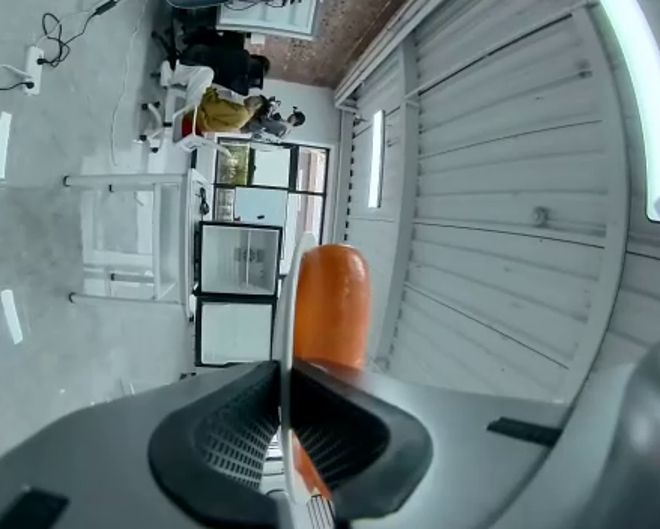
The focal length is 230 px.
Operator: Please determine how far apart pixel (116, 133) and pixel (230, 277) are. Answer in meters.
Robot: 1.44m
Operator: Tell me the distance between the camera and the sausage at (331, 305). Answer in meters.
Robot: 0.12m
Operator: So how far is pixel (81, 302) from the sausage at (331, 305) (meters)?
Robot: 1.60m
